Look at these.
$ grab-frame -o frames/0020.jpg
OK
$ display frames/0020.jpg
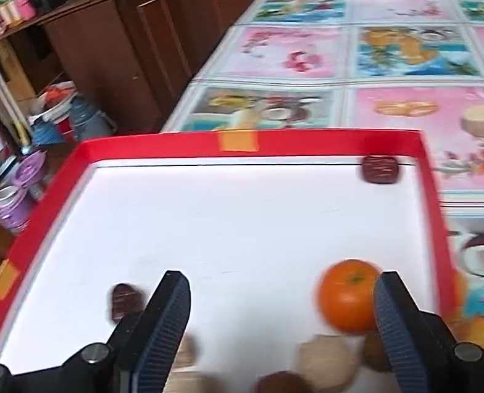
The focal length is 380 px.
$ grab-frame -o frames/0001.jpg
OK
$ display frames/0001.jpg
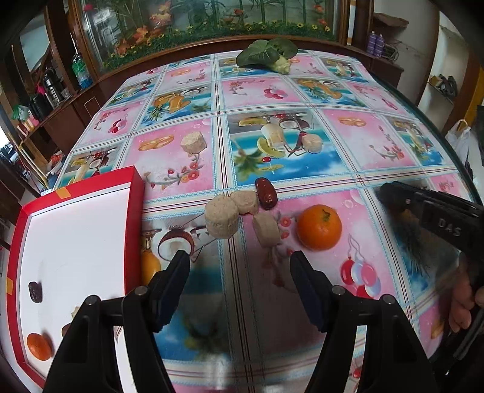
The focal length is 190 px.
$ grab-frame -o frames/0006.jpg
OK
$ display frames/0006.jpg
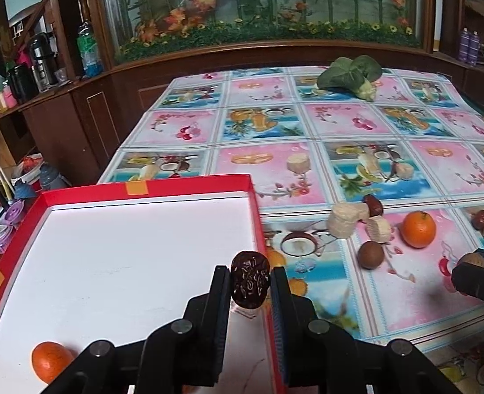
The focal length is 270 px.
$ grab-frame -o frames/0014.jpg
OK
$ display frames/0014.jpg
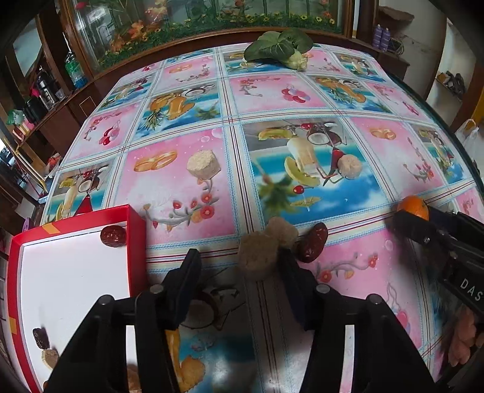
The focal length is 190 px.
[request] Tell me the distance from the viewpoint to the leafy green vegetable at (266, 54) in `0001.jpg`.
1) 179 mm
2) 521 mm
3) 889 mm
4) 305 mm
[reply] 4
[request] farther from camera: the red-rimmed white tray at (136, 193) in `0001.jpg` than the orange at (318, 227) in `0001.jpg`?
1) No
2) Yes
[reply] 2
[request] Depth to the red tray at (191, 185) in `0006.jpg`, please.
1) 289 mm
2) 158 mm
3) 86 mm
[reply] 1
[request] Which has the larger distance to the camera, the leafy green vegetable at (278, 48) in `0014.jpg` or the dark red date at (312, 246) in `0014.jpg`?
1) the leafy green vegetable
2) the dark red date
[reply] 1
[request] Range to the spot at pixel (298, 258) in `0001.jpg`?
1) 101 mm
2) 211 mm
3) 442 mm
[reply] 1
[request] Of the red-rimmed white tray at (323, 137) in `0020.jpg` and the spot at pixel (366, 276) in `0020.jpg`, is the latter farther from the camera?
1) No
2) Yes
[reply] 1
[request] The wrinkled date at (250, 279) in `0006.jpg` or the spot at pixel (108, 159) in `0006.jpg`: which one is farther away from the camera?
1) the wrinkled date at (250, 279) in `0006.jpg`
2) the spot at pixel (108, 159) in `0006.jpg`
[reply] 2
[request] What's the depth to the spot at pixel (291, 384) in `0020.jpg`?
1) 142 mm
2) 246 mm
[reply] 1
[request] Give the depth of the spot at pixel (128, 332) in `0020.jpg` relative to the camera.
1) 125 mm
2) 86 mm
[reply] 2
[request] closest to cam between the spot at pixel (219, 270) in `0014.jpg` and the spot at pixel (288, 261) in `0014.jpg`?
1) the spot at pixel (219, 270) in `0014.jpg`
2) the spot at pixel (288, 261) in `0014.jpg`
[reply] 2
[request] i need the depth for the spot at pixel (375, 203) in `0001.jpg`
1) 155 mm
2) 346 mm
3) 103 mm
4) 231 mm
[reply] 1
